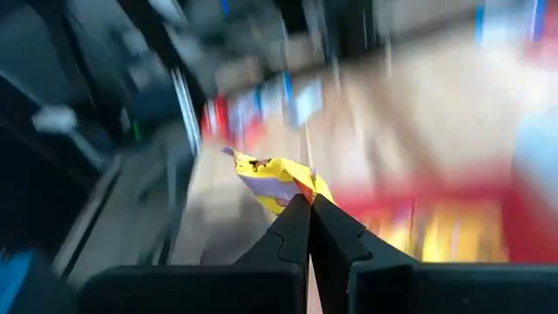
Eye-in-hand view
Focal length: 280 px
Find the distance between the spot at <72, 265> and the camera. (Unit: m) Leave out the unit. 1.710
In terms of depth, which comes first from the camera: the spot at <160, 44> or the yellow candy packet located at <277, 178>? yellow candy packet located at <277, 178>
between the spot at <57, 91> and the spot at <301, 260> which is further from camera spot at <57, 91>
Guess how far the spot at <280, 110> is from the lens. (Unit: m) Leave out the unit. 0.584
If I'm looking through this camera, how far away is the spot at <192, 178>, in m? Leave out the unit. 0.535
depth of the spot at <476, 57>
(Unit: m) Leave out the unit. 0.486
